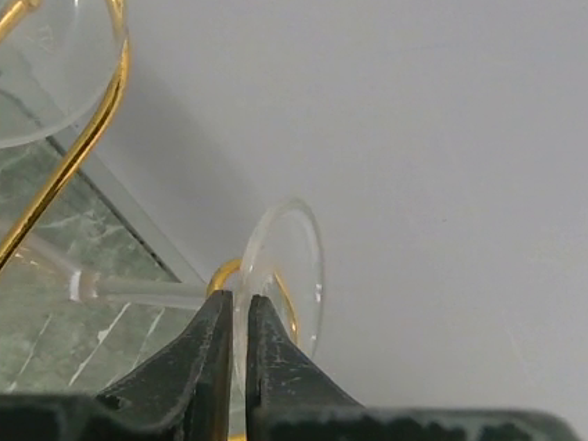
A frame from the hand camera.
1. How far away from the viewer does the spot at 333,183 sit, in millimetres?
Somewhere near 395 millimetres.
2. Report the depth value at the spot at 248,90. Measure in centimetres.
Somewhere near 37 centimetres.
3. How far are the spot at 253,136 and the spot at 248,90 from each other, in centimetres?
It's about 4 centimetres.
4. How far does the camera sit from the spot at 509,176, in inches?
Around 13 inches.
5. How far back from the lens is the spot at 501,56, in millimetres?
Roughly 277 millimetres.
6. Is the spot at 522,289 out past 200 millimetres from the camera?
Yes
